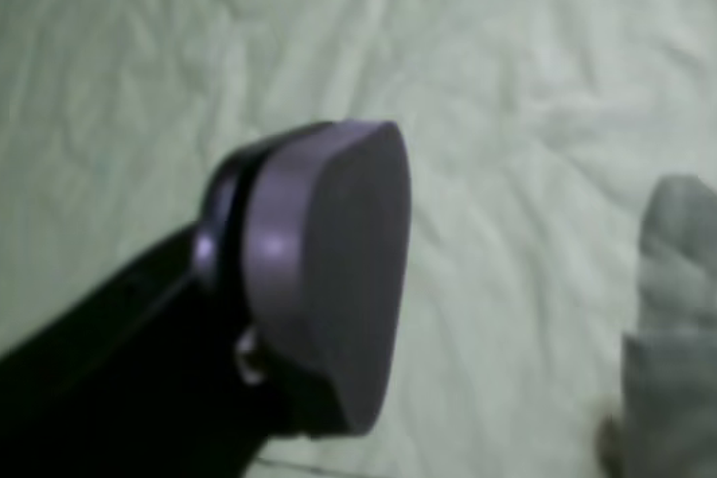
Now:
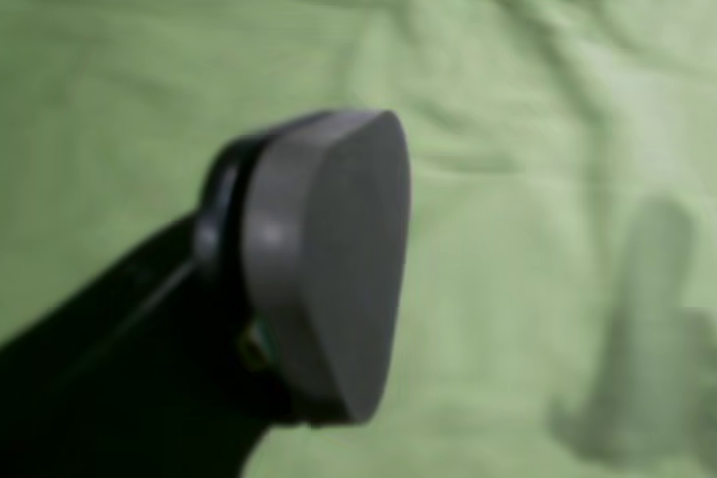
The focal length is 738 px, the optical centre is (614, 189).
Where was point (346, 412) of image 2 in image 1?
on the gripper
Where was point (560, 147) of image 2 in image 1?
out of view
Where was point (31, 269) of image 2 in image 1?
[146, 89]
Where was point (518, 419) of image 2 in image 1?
[631, 118]
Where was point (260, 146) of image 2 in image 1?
on the gripper
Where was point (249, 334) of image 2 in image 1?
on the gripper
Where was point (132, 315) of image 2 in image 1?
on the gripper
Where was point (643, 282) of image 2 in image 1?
out of view
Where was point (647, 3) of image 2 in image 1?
out of view
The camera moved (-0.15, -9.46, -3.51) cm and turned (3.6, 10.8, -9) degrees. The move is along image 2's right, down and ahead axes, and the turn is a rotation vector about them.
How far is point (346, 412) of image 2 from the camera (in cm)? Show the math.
Match in image 1: it moves with the camera, so can't triangulate
Estimated depth ~ 8.4 cm
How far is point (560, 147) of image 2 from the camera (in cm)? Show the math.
Match in image 1: out of view, so can't triangulate
Estimated depth ~ 31.0 cm
